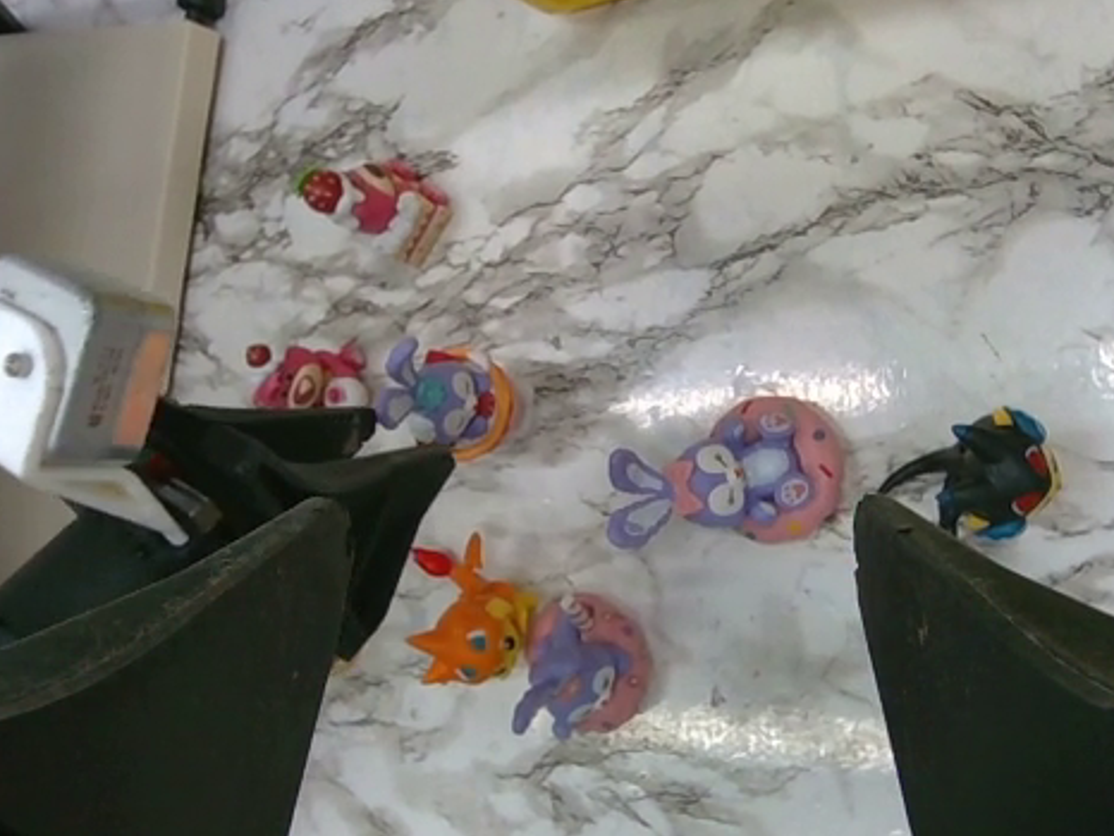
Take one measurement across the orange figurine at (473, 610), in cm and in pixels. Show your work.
Physical span: about 6.7 cm
Edges: (473, 536), (473, 681)
Span in pixels = 681 - 536 = 145 px
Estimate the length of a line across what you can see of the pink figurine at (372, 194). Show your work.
Physical span: about 6.4 cm
Edges: (330, 169), (439, 233)
Span in pixels = sqrt((439 - 330)^2 + (233 - 169)^2) = 126 px
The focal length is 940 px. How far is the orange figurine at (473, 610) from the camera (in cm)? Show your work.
Distance = focal length * physical span / span in pixels = 940 * 6.7 / 145 = 43.4 cm
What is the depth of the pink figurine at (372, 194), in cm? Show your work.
Distance = focal length * physical span / span in pixels = 940 * 6.4 / 126 = 47.7 cm
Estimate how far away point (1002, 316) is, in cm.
37.4
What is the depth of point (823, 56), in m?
0.41
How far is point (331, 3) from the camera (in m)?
0.55
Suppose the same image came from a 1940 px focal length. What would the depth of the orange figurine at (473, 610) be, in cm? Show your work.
Distance = focal length * physical span / span in pixels = 1940 * 6.7 / 145 = 89.6 cm
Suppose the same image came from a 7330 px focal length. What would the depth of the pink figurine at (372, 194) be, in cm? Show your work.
Distance = focal length * physical span / span in pixels = 7330 * 6.4 / 126 = 372.3 cm
